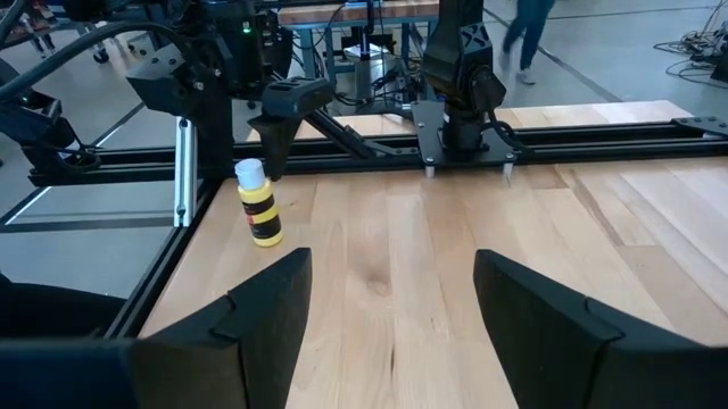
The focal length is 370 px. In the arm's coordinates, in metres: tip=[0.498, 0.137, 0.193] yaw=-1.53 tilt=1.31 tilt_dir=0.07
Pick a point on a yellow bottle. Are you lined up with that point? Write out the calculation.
Yellow bottle: at (254, 183)
Going straight down, the gripper lands: below the picture
Error right in the picture ≈ -0.131 m
Error up in the picture ≈ 0.237 m
Picture right, in the arm's axes = (cos(yaw), sin(yaw)) = (cos(-1.53), sin(-1.53)) = (0.041, -0.999)
Picture up, in the arm's axes = (-sin(yaw), cos(yaw)) = (0.999, 0.041)
Move = error right × picture right + error up × picture up = -0.131 × (0.041, -0.999) + 0.237 × (0.999, 0.041) = (0.231, 0.141) m
Target = tip + move = (0.498, 0.137) + (0.231, 0.141) = (0.729, 0.278) m
Distance to move = √(0.231² + 0.141²) = 0.271 m
Lined up (within 0.02 m)? 0.271 ≥ 0.02, so no
